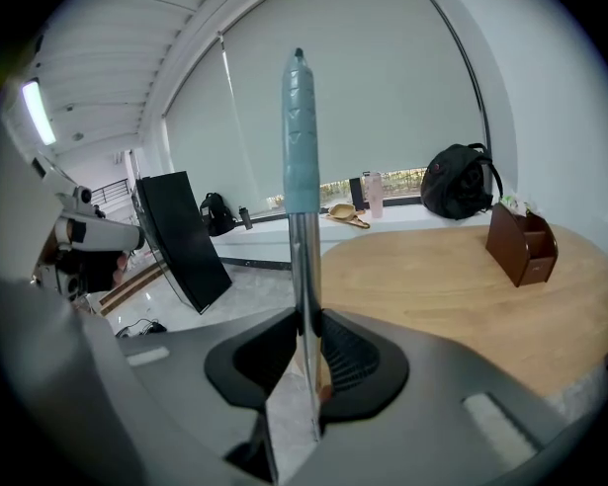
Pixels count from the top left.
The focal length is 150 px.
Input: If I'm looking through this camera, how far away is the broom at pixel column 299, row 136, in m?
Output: ~0.080m.
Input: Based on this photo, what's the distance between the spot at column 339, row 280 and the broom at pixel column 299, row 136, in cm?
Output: ~30.9cm.
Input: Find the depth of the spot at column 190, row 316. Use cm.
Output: ~98.1cm.
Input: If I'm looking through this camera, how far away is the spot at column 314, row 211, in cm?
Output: ~9.1cm.
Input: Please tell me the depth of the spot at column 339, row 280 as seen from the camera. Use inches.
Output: ~13.2in.
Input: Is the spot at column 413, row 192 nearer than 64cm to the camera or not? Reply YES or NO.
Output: NO.
